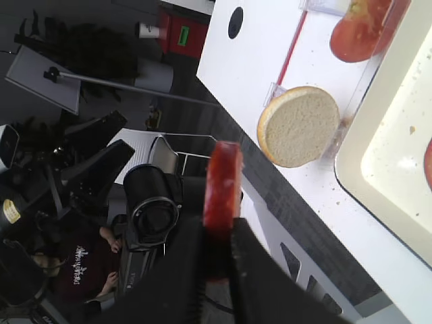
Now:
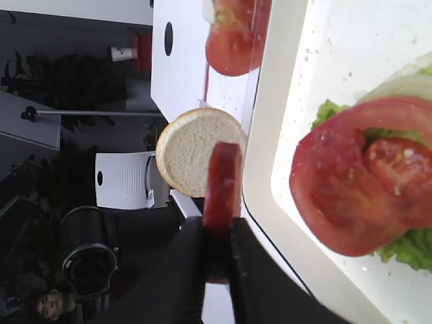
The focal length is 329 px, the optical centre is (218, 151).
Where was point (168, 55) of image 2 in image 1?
[232, 37]
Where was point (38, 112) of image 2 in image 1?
[60, 74]
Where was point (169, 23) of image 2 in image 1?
[239, 8]
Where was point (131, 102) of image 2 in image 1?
[141, 81]
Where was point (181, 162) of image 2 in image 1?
[279, 132]
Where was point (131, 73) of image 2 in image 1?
[146, 53]
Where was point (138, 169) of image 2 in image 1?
[142, 148]
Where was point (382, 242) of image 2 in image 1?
out of view
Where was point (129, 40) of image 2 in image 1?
[159, 20]
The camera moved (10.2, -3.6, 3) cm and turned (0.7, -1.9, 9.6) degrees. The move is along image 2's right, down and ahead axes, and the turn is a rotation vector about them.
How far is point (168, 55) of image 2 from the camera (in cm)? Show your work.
Same point in image 1: (232, 37)
Lens distortion: small
Corrected for the turn = (232, 37) rotated by (-0.7, 1.9, -9.6) degrees = (224, 40)
Shift in x = 224 − 168 = 56 px
Pixels from centre = 224 − 218 = 6 px
Depth = (focal length × move right − pixels from centre × move ahead) ÷ shift = (329 × 10.2 − 6 × 3) ÷ 56 = (3355.8 − 18) ÷ 56 = 3337.8 ÷ 56 = 59.6 cm
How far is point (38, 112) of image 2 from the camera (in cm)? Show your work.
Same point in image 1: (60, 74)
Lens distortion: small
Corrected for the turn = (60, 74) rotated by (-0.7, 1.9, -9.6) degrees = (63, 105)
Shift in x = 63 − 38 = 25 px
Pixels from centre = 63 − 218 = -155 px
Depth = (focal length × move right − pixels from centre × move ahead) ÷ shift = (329 × 10.2 − (-155) × 3) ÷ 25 = (3355.8 − (-465)) ÷ 25 = 3820.8 ÷ 25 = 152.8 cm
